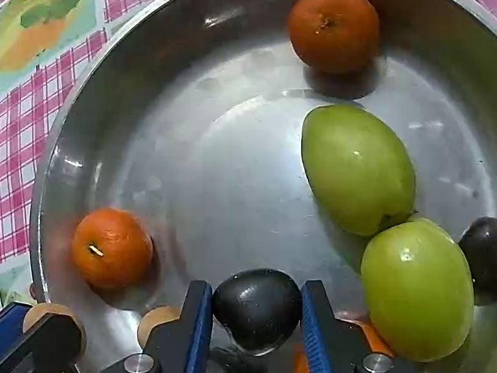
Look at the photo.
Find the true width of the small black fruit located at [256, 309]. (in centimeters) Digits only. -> 2.6
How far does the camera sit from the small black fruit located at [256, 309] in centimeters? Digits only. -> 11.3
